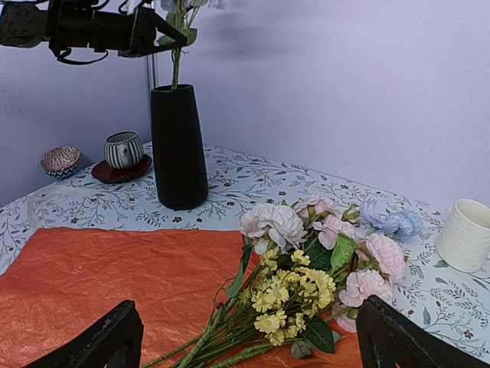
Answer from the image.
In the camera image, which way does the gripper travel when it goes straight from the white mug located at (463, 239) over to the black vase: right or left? left
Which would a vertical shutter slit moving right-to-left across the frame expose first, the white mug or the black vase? the white mug
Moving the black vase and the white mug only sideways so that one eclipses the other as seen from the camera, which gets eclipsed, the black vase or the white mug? the black vase
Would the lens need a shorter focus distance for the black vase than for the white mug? no
